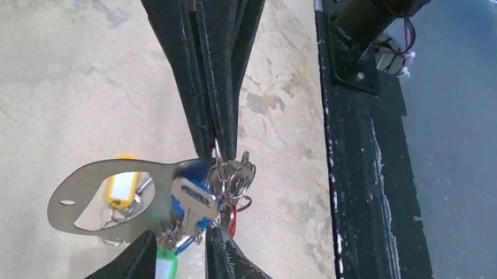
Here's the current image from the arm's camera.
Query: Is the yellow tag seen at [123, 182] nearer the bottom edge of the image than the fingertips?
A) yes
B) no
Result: B
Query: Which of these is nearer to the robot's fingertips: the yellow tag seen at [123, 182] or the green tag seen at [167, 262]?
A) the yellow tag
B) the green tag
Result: B
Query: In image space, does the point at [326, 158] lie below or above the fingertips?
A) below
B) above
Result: B
